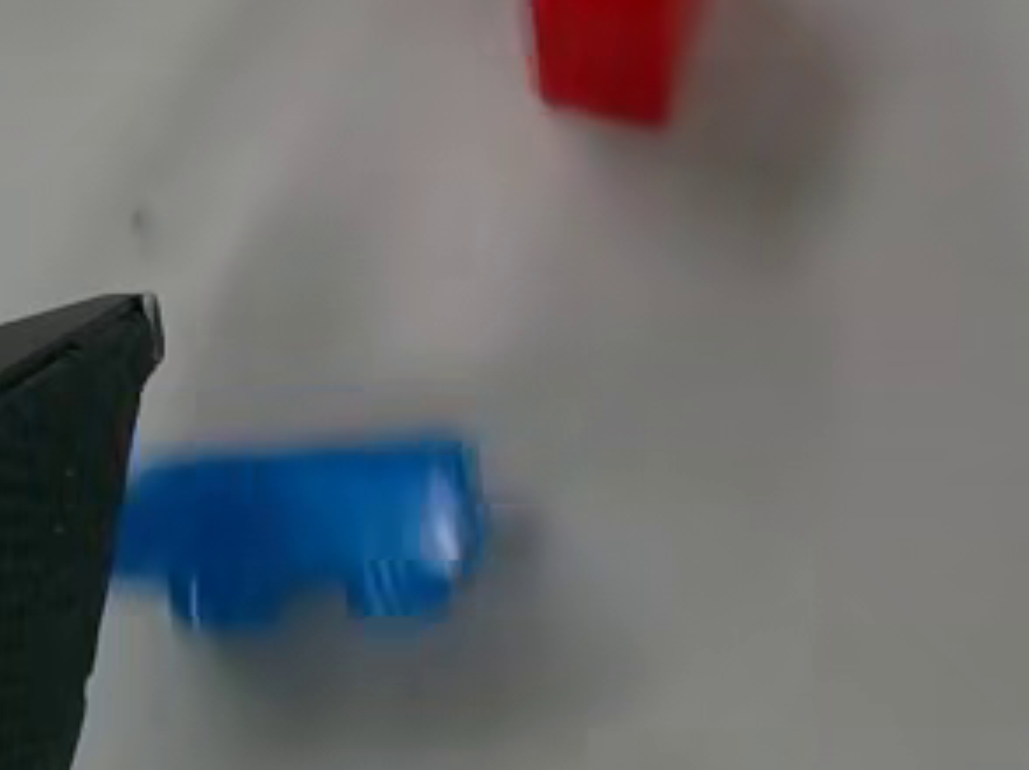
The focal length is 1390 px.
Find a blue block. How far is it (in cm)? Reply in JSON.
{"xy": [372, 523], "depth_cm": 12.2}
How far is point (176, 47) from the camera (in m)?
0.179
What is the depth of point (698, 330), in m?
0.148
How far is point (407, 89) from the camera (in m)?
0.171
